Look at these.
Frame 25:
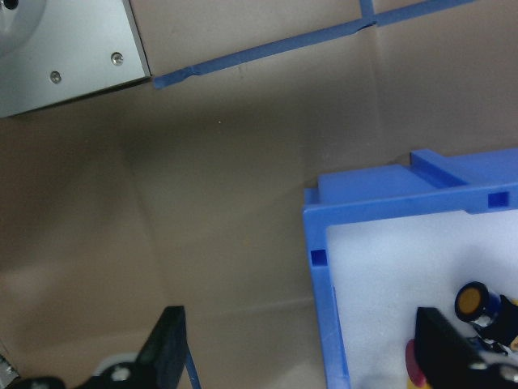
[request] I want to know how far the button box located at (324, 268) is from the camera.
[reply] 21.3 cm.
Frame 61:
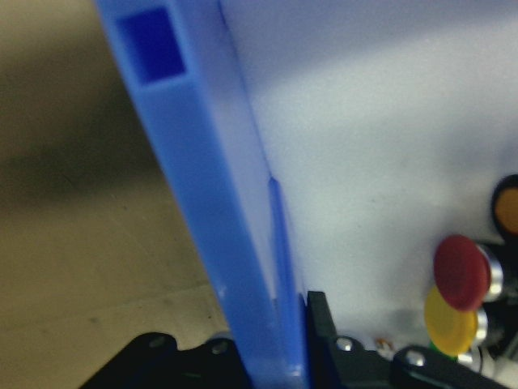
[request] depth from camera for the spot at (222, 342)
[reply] 11.5 cm.
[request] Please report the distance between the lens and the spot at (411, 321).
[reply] 21.8 cm.
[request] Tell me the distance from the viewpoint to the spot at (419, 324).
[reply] 21.8 cm.
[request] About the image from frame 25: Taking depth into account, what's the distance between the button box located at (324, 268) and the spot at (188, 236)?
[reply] 18.9 cm.
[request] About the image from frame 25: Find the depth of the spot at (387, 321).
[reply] 34.3 cm.
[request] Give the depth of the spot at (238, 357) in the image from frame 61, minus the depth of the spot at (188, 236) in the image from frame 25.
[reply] -26.1 cm.
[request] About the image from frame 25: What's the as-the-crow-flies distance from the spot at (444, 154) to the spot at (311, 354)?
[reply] 23.4 cm.
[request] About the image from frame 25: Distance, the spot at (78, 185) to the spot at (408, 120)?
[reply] 31.4 cm.
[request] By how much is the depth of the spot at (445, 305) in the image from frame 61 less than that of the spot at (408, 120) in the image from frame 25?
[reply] 12.3 cm.
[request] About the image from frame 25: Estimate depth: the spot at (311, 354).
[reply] 38.5 cm.
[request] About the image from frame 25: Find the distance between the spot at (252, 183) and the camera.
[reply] 34.9 cm.
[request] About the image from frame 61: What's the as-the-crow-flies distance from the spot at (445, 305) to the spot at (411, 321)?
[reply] 2.7 cm.
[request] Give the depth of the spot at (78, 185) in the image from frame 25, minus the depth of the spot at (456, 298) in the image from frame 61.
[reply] 17.7 cm.
